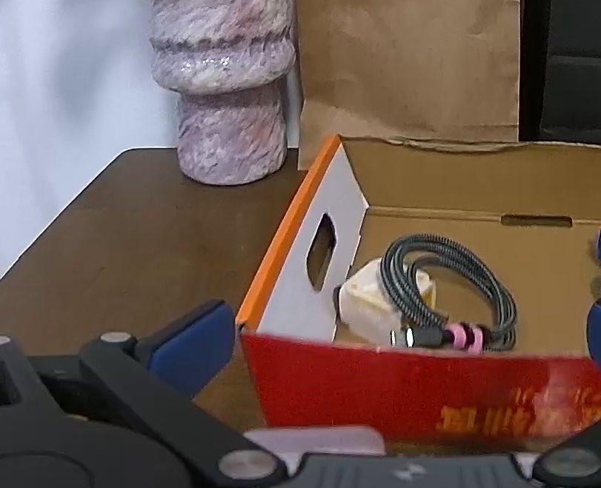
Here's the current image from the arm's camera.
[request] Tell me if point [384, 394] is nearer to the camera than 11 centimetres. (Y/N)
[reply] N
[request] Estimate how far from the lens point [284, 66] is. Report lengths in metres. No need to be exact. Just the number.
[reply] 0.47
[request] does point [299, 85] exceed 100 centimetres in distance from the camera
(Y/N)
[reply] N
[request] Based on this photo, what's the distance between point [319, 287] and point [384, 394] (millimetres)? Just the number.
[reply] 101
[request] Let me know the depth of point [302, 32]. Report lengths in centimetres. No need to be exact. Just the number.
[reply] 49
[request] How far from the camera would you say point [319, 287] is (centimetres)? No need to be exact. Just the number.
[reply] 32
